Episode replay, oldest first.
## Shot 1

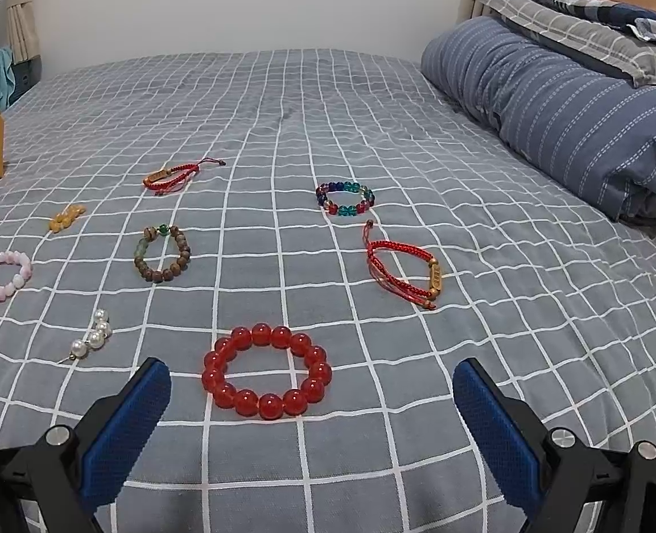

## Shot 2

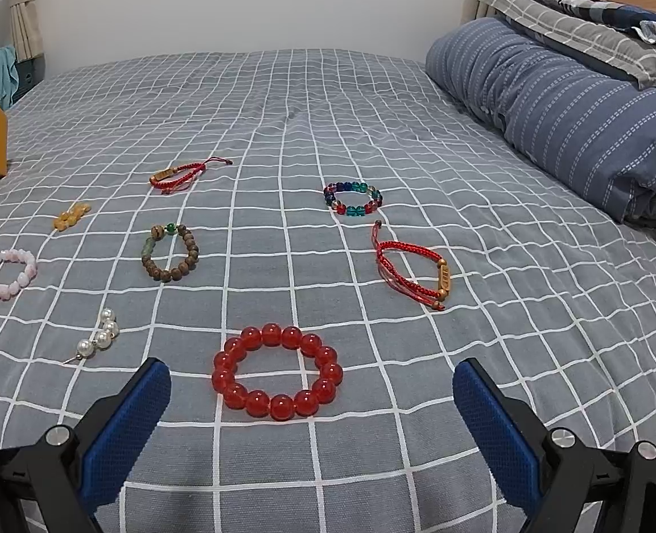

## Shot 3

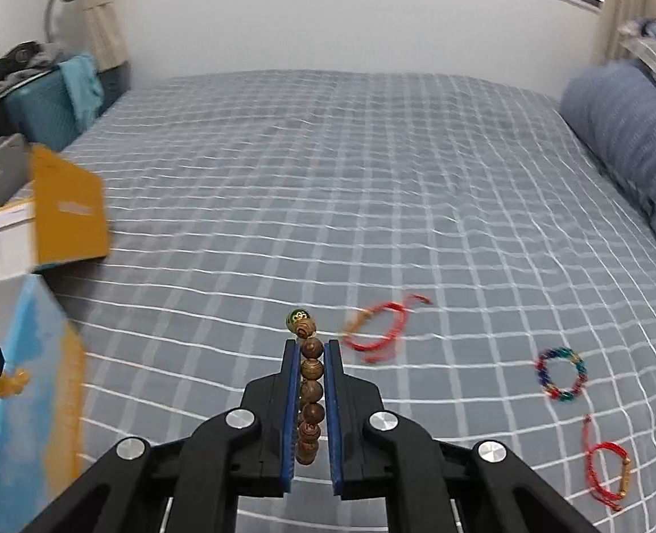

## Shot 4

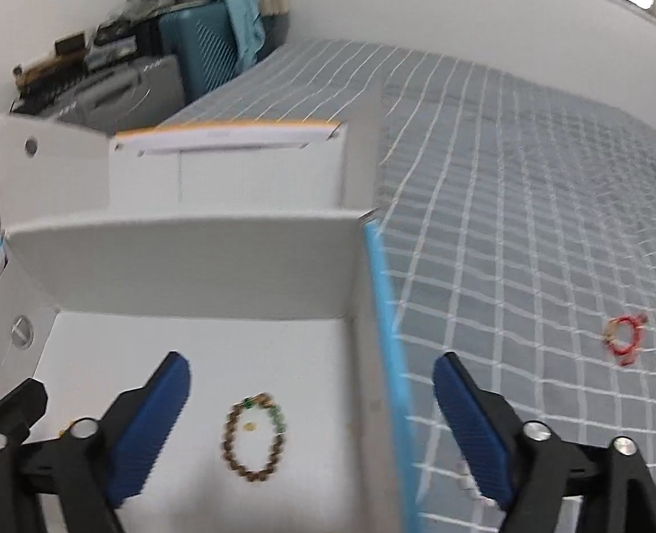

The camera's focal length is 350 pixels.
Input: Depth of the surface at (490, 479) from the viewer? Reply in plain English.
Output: It's about 0.067 metres away.
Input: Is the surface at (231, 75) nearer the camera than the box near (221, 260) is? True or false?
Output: False.
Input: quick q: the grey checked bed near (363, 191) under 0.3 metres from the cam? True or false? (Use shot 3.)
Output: False.
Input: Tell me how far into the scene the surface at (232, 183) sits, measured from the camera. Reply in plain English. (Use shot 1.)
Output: The surface at (232, 183) sits about 0.380 metres away.
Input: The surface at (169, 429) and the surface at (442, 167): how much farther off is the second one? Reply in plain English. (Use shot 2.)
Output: The gap is 0.319 metres.
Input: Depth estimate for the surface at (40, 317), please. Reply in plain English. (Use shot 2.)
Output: About 0.203 metres.
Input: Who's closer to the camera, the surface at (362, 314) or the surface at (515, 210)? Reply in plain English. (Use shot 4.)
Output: The surface at (362, 314), by the look of it.
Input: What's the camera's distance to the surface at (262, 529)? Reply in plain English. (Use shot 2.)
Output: Roughly 0.126 metres from the viewpoint.
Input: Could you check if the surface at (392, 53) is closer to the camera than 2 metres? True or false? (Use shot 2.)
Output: True.
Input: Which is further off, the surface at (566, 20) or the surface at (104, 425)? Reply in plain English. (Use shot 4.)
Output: The surface at (566, 20) is further away.
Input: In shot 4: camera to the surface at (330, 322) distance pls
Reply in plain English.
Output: About 0.317 metres.
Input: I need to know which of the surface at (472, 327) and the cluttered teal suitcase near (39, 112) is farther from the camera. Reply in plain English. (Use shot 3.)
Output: The cluttered teal suitcase near (39, 112) lies farther out.
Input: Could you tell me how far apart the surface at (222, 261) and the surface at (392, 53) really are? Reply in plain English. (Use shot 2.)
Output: About 1.178 metres.
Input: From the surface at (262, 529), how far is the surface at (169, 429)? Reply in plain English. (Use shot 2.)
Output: Estimated: 0.071 metres.
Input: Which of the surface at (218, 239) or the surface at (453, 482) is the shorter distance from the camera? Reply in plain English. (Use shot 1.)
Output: Should be the surface at (453, 482).
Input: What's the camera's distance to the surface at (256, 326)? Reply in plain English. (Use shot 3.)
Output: Its depth is about 0.349 metres.
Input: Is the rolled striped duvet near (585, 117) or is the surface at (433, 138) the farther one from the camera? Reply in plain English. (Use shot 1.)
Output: The surface at (433, 138) is the more distant one.
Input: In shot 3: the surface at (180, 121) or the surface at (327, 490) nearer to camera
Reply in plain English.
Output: Should be the surface at (327, 490).
